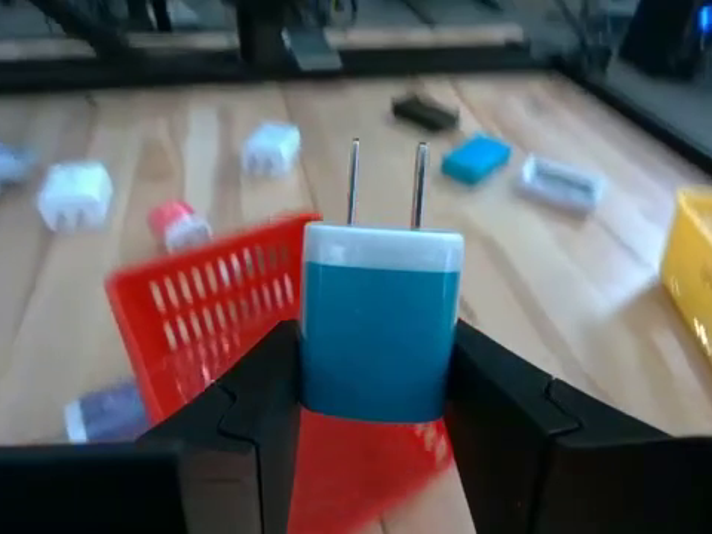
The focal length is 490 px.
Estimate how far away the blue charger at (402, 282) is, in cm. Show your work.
Real size ≈ 2.9 cm
Edge pixels: (303, 279), (458, 285)
Size in the image = sqrt((458 - 303)^2 + (285 - 279)^2) = 155 px
Depth = focal length * real size / size in the image = 490 * 2.9 / 155 = 9.2 cm
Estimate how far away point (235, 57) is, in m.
0.561
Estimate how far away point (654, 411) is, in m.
0.245
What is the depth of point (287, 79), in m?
0.553
